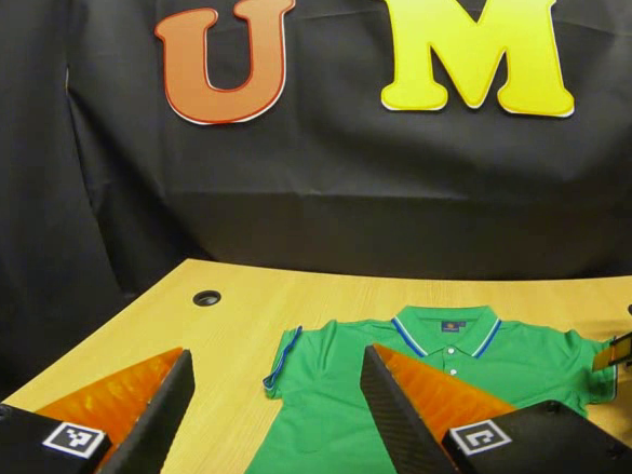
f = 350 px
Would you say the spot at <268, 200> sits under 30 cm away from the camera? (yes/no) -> no
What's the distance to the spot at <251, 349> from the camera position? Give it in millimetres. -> 455 mm
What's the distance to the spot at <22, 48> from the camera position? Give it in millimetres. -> 411 mm
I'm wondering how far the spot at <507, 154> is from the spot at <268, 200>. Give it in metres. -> 0.432 m
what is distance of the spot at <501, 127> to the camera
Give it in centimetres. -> 48.3 cm
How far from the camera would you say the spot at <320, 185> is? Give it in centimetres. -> 59.2 cm
